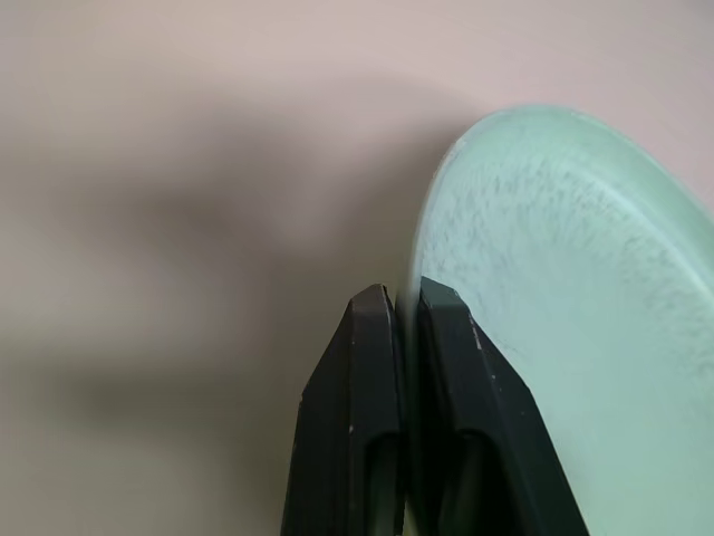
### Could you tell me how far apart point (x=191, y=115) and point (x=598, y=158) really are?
From point (x=191, y=115) to point (x=598, y=158) it is 5.9 inches.

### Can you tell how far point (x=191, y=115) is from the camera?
The camera is separated from point (x=191, y=115) by 5.3 inches.

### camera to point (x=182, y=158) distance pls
Point (x=182, y=158) has a depth from the camera of 5.0 inches.

